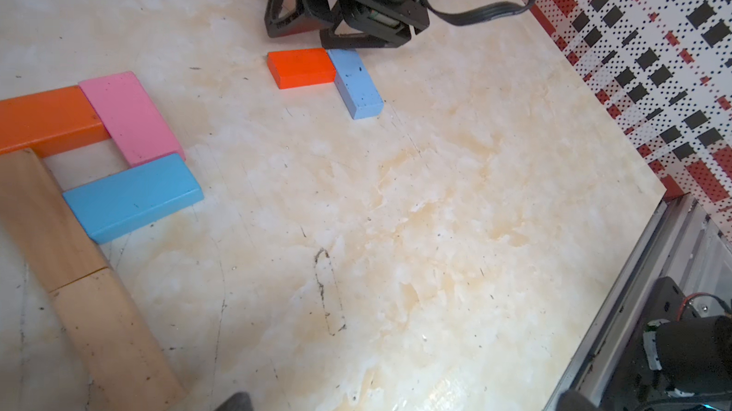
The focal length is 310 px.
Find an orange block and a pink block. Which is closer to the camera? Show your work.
Orange block: at (299, 68), depth ~ 25.7 cm
Pink block: at (129, 114), depth ~ 19.1 cm
Comparison: 19.1 < 25.7
Closer: pink block
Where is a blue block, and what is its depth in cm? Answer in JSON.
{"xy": [129, 199], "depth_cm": 17.7}
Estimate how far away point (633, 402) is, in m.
0.279
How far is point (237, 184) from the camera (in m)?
0.218
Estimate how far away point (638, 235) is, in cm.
39.7
